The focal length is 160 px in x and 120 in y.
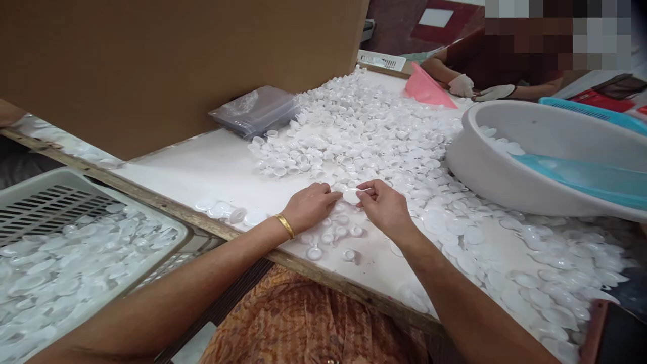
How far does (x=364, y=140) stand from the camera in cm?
47.2

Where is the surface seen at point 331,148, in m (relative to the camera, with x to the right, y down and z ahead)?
(0.023, -0.110, 0.417)

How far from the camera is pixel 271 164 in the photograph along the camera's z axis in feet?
1.25

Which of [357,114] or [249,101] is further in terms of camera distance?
[357,114]

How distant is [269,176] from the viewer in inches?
14.72

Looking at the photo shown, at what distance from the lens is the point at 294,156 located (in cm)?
39.8

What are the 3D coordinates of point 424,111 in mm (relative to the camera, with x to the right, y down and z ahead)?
(365, -323, 567)

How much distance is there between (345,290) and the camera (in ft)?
0.77

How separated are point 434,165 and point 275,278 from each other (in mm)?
526

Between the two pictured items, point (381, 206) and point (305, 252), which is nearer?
point (381, 206)

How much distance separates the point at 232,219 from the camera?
0.29 metres

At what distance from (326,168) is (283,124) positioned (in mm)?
235

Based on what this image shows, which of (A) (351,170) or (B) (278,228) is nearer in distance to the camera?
(B) (278,228)

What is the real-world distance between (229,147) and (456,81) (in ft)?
3.40

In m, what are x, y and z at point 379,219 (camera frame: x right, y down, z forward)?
(0.082, 0.075, 0.228)

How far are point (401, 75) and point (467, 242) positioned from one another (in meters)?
1.02

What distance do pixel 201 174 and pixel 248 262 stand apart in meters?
0.29

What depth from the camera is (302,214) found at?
9.55 inches

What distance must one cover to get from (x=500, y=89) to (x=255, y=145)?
3.462 feet

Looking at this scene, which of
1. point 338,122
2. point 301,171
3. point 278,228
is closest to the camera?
point 278,228

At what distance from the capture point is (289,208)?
258mm

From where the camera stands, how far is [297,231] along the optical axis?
0.24 metres

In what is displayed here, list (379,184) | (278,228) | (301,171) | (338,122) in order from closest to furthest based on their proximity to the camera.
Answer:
1. (278,228)
2. (379,184)
3. (301,171)
4. (338,122)
